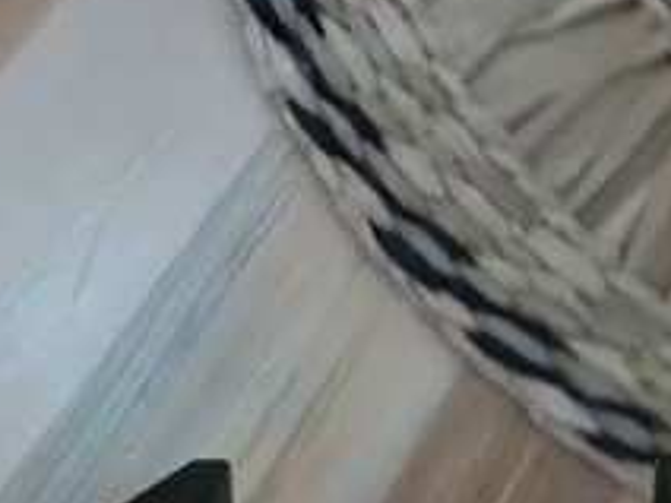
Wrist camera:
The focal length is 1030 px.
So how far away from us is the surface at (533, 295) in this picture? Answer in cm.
About 17.6 cm.
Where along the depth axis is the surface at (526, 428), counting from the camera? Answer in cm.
About 17.5 cm.
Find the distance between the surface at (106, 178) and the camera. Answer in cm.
About 17.8 cm.
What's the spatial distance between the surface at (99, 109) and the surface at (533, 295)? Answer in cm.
About 8.1 cm.
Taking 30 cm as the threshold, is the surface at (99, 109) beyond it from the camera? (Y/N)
N.
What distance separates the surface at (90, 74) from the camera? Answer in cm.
About 18.1 cm.
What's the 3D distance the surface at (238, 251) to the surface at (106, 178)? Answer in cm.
About 2.6 cm.
